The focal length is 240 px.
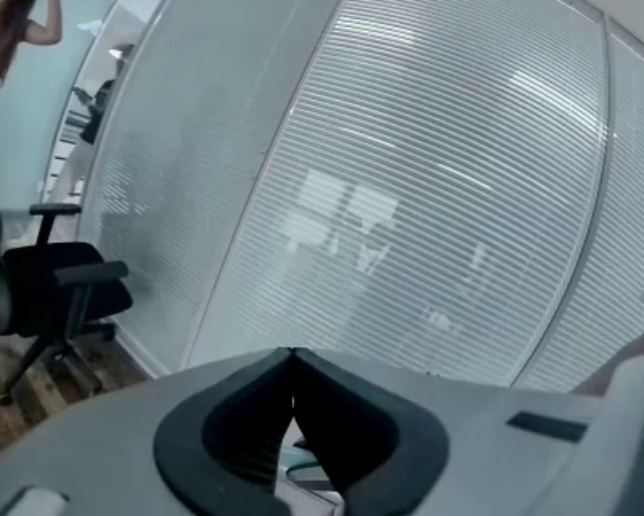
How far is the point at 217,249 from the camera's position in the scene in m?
0.865

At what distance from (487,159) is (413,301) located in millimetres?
485

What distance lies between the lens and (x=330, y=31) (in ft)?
2.243

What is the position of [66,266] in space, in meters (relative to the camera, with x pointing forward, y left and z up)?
(0.741, 1.130, -0.071)

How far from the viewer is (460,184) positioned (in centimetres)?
67.2

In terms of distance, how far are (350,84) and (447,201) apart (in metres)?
0.493

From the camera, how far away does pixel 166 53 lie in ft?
2.756

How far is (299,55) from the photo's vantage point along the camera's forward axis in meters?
0.719

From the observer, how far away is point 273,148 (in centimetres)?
77.6

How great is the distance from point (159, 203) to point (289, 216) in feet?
2.088

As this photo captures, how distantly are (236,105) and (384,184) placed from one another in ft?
2.090

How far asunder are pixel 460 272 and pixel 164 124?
1.324 metres

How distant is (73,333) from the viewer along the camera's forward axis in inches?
22.48

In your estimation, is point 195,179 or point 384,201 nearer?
point 384,201

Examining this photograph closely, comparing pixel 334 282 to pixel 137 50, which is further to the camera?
pixel 137 50

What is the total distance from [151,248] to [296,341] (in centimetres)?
77.5

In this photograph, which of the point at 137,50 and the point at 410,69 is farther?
the point at 137,50

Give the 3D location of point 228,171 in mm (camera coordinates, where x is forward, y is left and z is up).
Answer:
(823, 345, 324)

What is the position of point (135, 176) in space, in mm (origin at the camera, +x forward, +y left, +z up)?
(939, 913, 393)

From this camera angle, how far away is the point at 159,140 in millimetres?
887

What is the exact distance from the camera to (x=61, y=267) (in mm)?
715
